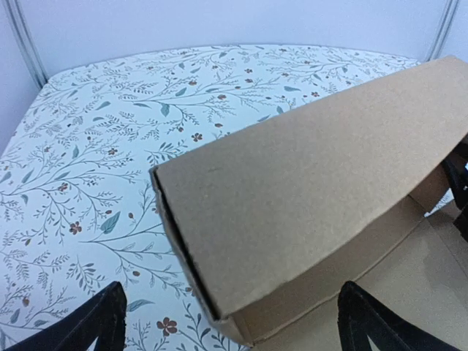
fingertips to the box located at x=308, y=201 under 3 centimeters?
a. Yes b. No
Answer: b. No
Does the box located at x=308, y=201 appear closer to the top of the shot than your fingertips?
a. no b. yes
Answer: b. yes
